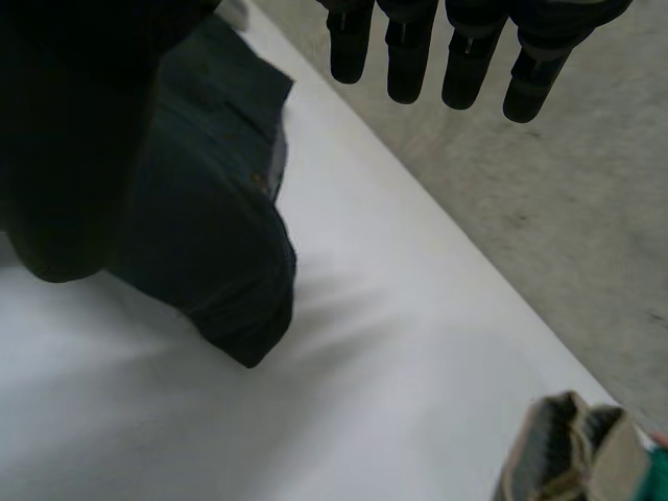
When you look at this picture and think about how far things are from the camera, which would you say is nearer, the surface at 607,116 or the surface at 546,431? The surface at 546,431.
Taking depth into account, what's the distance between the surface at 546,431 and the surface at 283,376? 0.237m.
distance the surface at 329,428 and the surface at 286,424 0.026m.
